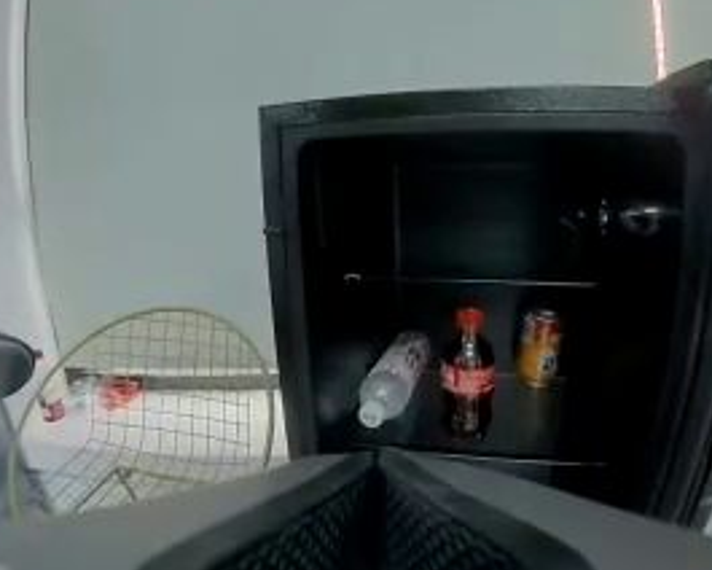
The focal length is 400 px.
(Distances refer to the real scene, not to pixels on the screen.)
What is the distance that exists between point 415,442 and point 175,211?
759 mm

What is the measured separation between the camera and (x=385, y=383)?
1.661 feet

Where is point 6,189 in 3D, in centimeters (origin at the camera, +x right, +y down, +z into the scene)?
(-88.0, -22.5, 83.1)

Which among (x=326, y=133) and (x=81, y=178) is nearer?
(x=326, y=133)

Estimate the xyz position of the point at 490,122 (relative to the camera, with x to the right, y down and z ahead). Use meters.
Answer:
(0.097, -0.118, 0.271)

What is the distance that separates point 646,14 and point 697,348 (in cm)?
100.6

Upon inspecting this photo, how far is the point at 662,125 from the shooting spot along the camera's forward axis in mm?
230

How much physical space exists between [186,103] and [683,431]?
101.0 centimetres

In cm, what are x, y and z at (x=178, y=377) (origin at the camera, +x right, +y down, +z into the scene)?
(-49.5, 26.1, 108.1)

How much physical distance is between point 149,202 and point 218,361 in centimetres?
43.9

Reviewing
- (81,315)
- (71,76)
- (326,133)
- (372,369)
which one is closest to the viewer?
(326,133)

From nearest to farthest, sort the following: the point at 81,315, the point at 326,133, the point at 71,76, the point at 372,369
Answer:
the point at 326,133 < the point at 372,369 < the point at 71,76 < the point at 81,315

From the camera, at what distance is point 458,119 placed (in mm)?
277

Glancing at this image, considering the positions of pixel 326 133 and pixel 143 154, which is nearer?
pixel 326 133

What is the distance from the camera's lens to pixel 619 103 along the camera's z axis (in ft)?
0.78

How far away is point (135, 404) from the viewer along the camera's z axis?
1036mm

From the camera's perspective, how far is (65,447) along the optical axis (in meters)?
0.86

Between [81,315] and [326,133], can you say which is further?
[81,315]

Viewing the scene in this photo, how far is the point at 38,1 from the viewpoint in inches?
29.94

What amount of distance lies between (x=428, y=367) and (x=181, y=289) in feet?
2.15

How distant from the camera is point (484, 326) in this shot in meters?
0.61

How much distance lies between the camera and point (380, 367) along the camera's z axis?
53.8 cm

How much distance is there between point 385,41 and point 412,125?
0.65 m
